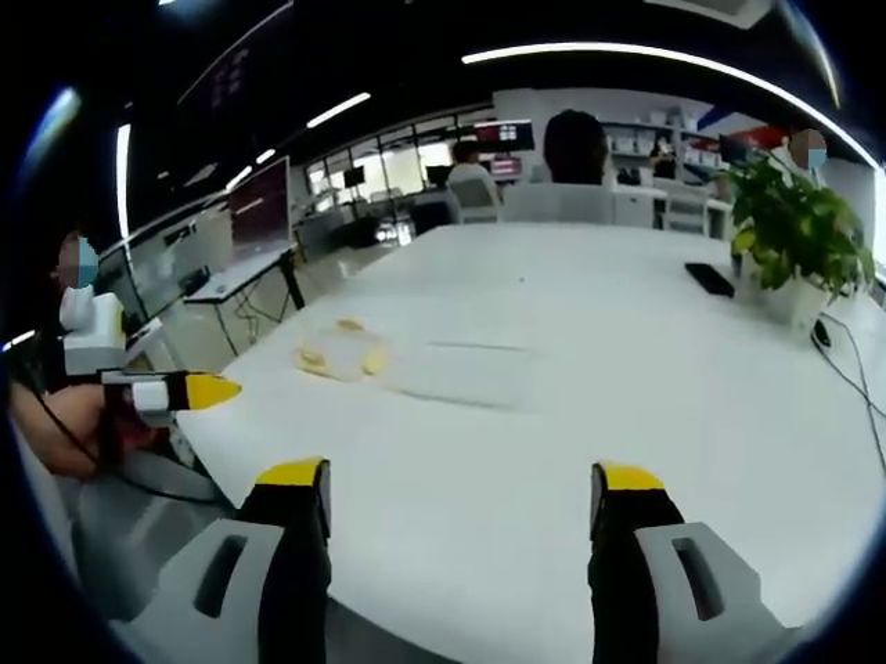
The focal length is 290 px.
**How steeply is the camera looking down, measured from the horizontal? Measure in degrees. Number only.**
30

